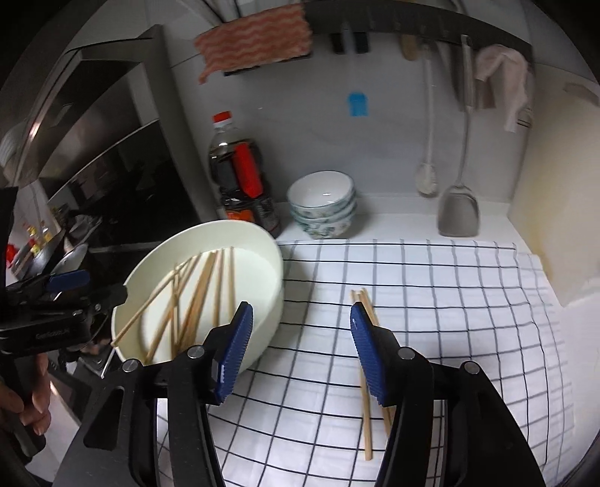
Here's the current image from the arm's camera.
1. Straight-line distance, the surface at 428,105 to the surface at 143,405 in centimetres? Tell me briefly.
roughly 48.7 cm
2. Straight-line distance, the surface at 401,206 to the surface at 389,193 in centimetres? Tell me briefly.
roughly 3.7 cm
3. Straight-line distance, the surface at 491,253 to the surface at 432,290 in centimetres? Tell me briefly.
roughly 14.8 cm
